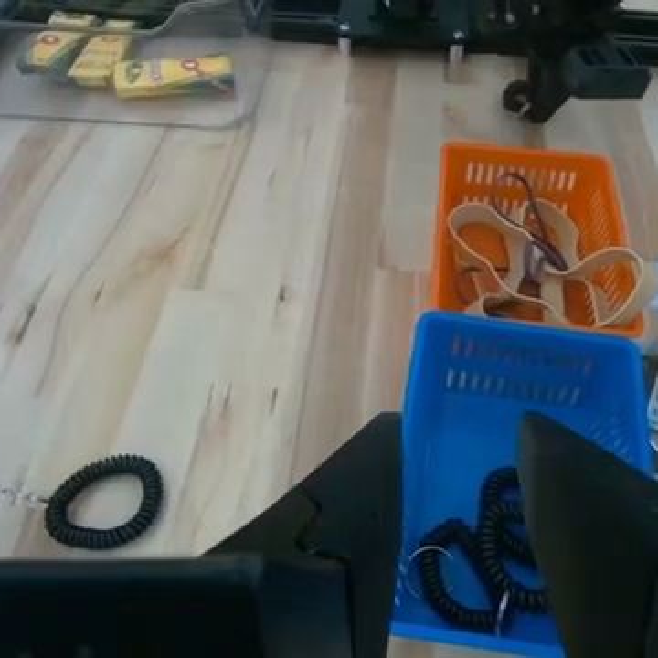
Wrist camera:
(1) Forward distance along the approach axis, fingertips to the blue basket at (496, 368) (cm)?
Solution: That'd be 20.4 centimeters.
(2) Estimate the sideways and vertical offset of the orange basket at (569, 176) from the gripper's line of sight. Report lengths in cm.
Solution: Slide 9.6 centimeters to the right and 1.9 centimeters up.
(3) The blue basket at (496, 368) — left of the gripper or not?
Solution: no
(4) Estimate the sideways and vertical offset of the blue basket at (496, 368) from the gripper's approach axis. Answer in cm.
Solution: Aligning the claw with the blue basket at (496, 368) in the tool frame takes 3.5 centimeters to the right and 7.3 centimeters down.
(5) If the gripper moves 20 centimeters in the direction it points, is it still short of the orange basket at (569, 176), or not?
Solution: yes
